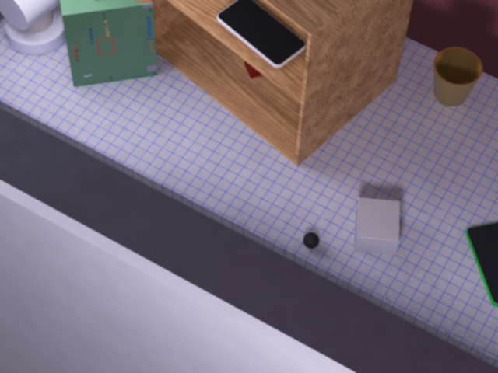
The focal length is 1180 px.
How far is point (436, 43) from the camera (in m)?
2.613
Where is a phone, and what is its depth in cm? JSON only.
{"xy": [261, 32], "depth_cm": 205.1}
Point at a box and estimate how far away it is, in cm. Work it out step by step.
Pixel: (377, 225)
Edge pixels: (375, 252), (379, 199)
Apparent size = sqrt((379 - 375)^2 + (252 - 199)^2) = 53 px
Actual size ≈ 9.3 cm
Distance from the camera = focal length * actual size / apparent size = 1180 * 9.3 / 53 = 207.1 cm
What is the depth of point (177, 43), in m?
2.276
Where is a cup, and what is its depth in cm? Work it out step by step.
Pixel: (455, 75)
Edge pixels: (457, 47), (457, 105)
Apparent size = 105 - 47 = 58 px
Actual size ≈ 10.7 cm
Distance from the camera = focal length * actual size / apparent size = 1180 * 10.7 / 58 = 217.7 cm
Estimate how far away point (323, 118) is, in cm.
208.8
